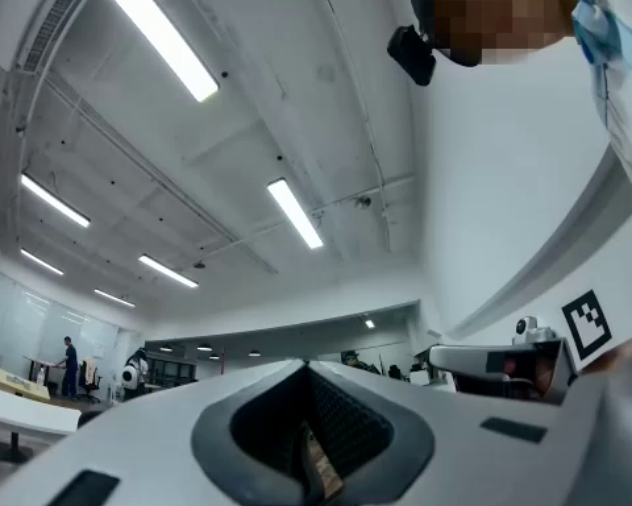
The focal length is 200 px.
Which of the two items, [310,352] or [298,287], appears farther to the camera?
[310,352]

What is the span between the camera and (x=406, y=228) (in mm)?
3109

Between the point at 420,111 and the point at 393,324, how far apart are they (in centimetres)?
653.7

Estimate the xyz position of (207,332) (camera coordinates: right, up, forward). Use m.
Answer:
(-2.753, -2.004, 4.393)

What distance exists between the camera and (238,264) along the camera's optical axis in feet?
14.35

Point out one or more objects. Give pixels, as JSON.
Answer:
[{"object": "ceiling lights", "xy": [162, 33]}]

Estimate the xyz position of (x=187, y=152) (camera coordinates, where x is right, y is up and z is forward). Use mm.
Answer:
(-1534, 1252, 2027)

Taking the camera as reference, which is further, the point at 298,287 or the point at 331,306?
the point at 298,287

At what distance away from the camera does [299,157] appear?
211.9 centimetres

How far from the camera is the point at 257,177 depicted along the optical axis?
2.50m

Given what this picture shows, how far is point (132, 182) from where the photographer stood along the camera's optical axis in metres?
2.31

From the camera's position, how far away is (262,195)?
2.76 meters

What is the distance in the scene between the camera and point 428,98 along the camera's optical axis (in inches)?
49.60

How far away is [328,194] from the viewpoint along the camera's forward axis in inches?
104.90

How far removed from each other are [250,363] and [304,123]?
690.1cm

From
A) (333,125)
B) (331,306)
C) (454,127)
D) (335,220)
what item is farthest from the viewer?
(331,306)

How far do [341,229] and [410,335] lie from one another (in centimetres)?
506.0

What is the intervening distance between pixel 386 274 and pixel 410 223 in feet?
3.42
